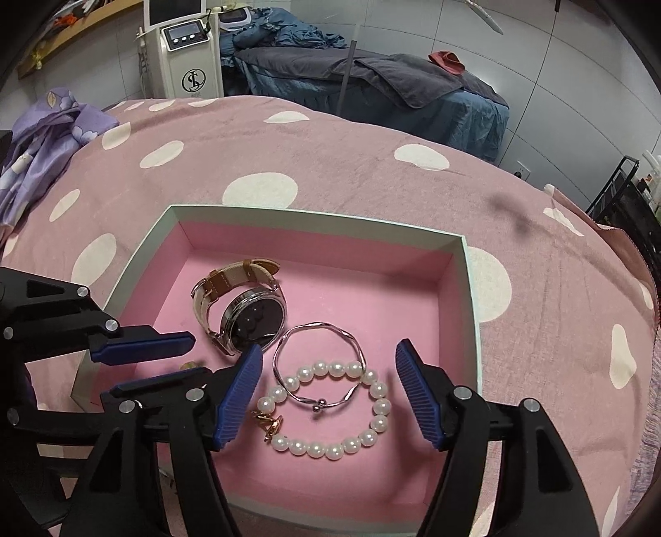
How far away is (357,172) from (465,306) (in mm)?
180

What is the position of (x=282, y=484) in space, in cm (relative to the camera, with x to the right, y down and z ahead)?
(-2.5, 10.7, 9.8)

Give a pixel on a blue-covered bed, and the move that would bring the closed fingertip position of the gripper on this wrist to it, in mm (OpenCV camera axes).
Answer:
(372,74), offset (118, -613, 410)

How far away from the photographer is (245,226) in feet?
0.514

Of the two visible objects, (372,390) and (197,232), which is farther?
(197,232)

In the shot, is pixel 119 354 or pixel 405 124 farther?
pixel 405 124

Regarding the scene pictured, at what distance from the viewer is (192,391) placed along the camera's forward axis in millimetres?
75

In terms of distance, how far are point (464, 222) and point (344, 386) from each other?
0.173 metres

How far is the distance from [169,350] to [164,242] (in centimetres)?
8.4

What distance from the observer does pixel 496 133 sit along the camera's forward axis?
0.656 meters

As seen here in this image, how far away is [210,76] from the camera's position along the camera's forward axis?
90.2 centimetres

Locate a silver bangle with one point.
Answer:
(319, 364)

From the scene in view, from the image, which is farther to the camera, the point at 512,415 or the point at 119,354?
the point at 119,354

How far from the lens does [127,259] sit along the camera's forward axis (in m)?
0.171

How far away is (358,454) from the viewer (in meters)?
0.109

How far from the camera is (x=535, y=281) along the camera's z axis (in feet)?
0.535

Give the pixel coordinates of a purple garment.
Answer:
(45,140)

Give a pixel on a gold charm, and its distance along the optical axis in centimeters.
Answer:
(269, 427), 11.3 centimeters

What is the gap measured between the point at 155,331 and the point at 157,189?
203 millimetres

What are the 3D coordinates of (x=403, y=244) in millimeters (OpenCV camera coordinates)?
(43, -20, 145)

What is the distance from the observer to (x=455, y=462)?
45mm

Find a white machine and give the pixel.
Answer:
[186, 58]
